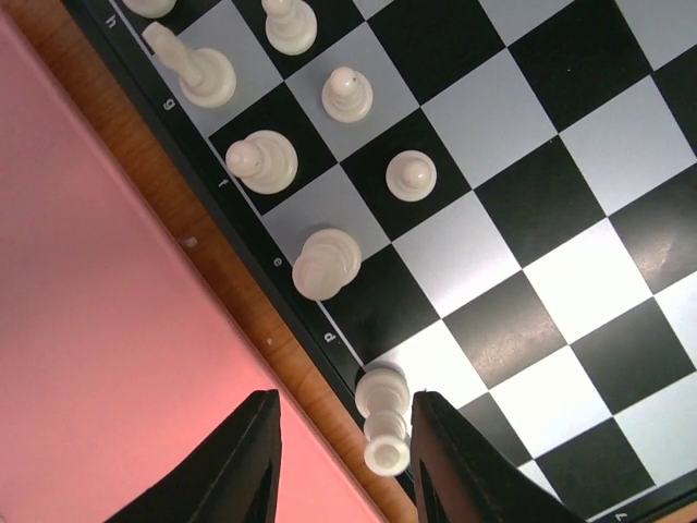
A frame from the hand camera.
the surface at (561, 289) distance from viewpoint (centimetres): 14.2
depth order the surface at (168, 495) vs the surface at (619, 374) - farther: surface at (619, 374)
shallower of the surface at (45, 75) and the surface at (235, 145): surface at (235, 145)
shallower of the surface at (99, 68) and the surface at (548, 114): surface at (548, 114)
